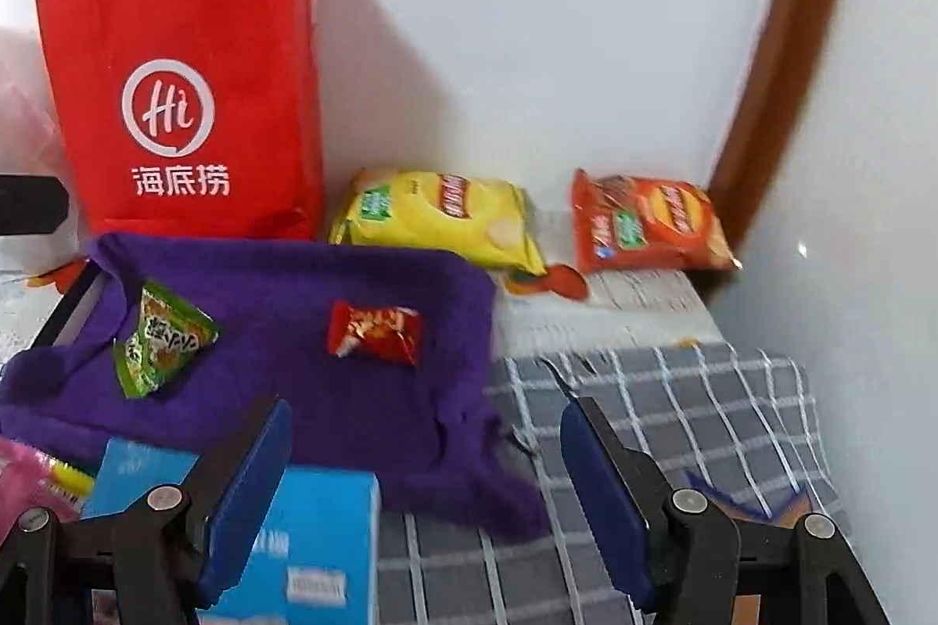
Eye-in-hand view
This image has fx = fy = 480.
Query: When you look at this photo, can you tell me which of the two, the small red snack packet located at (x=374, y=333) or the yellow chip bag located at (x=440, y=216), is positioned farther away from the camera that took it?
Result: The yellow chip bag is the more distant one.
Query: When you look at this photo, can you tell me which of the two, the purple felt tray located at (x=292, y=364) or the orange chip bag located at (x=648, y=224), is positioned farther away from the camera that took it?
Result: The orange chip bag is the more distant one.
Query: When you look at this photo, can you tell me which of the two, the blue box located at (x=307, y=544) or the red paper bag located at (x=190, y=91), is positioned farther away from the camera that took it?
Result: The red paper bag is the more distant one.
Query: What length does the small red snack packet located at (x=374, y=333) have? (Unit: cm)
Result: Roughly 6.8 centimetres at its longest.
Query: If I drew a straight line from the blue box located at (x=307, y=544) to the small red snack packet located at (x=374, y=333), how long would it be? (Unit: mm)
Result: Around 172 millimetres.
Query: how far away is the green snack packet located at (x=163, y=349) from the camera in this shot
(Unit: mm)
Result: 297 millimetres.
